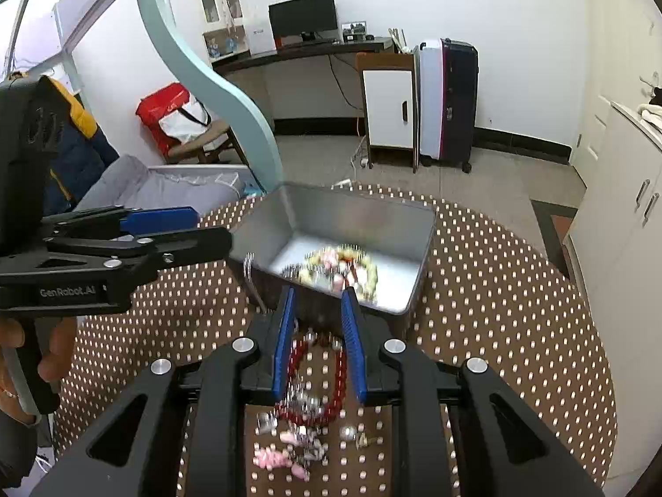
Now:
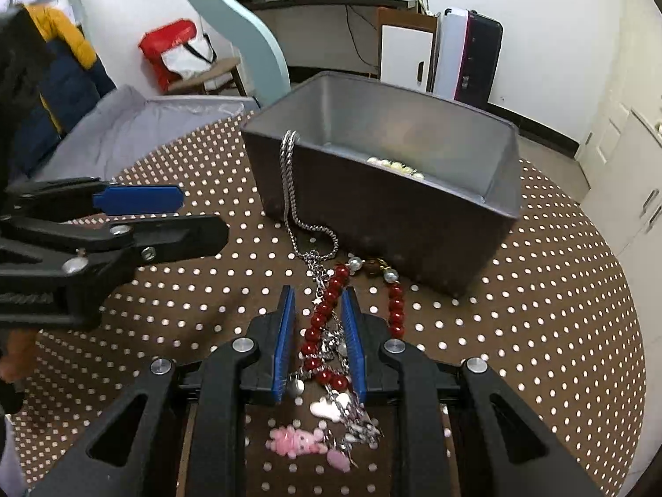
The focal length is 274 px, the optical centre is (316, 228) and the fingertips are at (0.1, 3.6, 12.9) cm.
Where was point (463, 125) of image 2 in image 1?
[399, 213]
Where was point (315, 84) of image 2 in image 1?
[277, 195]
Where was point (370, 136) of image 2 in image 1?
[330, 225]
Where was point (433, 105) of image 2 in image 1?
[373, 202]
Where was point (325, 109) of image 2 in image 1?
[288, 211]
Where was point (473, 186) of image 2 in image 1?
[415, 255]
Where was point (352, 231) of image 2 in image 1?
[311, 309]
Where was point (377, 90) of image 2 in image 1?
[327, 196]
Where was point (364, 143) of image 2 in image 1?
[325, 230]
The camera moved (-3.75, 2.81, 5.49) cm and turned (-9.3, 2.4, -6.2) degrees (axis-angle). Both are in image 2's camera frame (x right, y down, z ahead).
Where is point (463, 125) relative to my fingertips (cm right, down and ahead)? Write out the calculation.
In image 1: (399, 213)
Lens distortion: too large to triangulate
Depth by eye ≈ 14.9 cm
Right of the camera ≈ 9.5 cm
Down from the camera ≈ -6.7 cm
Offset = (right, down, depth) - fingertips = (9.5, -6.7, 14.9) - (0.1, 3.6, 12.9) = (9.4, -10.3, 2.0) cm
Between the fingers? no
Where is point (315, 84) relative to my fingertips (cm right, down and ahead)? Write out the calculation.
In image 1: (277, 195)
Lens distortion: too large to triangulate
Depth by eye ≈ 17.0 cm
Right of the camera ≈ 0.0 cm
Down from the camera ≈ -10.0 cm
Offset = (right, down, depth) - fingertips = (0.0, -10.0, 17.0) - (0.1, 3.6, 12.9) = (-0.1, -13.6, 4.1) cm
Between the fingers? no
